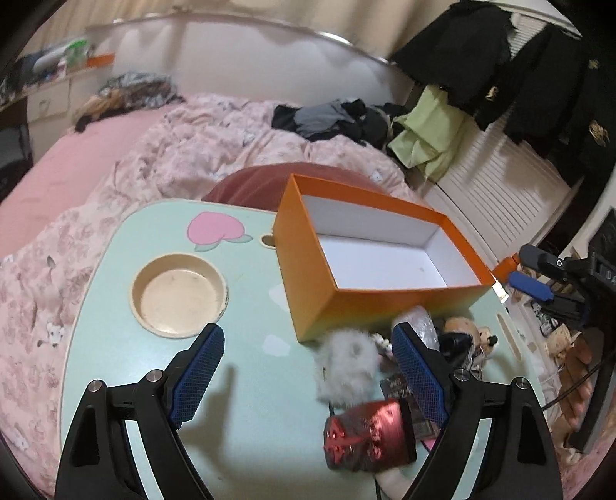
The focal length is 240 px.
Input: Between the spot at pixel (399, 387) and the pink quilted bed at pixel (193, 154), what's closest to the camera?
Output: spot at pixel (399, 387)
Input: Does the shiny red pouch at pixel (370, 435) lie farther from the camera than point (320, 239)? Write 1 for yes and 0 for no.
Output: 0
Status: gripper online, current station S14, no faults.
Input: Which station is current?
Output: The current station is S14.
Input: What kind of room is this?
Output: A bedroom
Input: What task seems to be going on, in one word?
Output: Tidying
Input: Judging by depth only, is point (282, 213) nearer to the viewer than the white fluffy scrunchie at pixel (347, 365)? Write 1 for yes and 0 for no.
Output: 0
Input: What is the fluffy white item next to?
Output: The fluffy white item is next to the open orange box.
